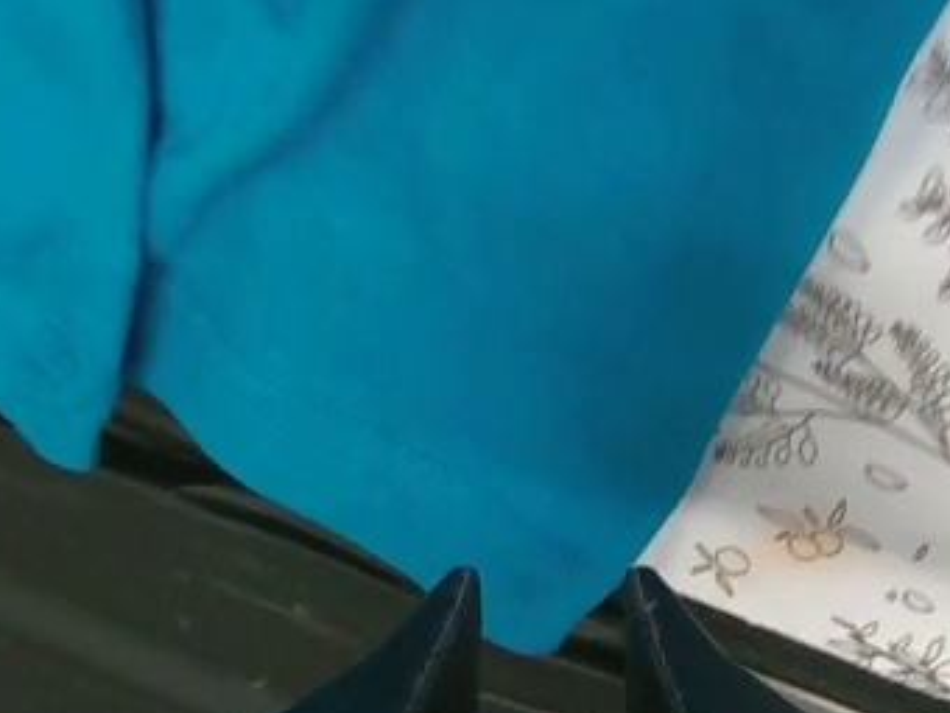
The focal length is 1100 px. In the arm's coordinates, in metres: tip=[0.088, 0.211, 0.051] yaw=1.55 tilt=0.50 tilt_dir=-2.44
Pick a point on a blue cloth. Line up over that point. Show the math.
Blue cloth: at (512, 71)
Going straight down, the gripper lands at: (626, 473)
Offset right in the image ≈ -0.018 m
Offset up in the image ≈ 0.061 m
Image right, in the arm's axes = (cos(yaw), sin(yaw)) = (cos(1.55), sin(1.55)) = (0.021, 1.000)
Image up, in the arm's axes = (-sin(yaw), cos(yaw)) = (-1.000, 0.021)
Move = offset right × image right + offset up × image up = -0.018 × (0.021, 1.000) + 0.061 × (-1.000, 0.021) = (-0.061, -0.017) m
New position = tip + move = (0.088, 0.211) + (-0.061, -0.017) = (0.027, 0.194) m
Distance to move = √((-0.061)² + (-0.017)²) = 0.063 m
Lined up before moving (within 0.02 m)? 0.063 ≥ 0.02, so no
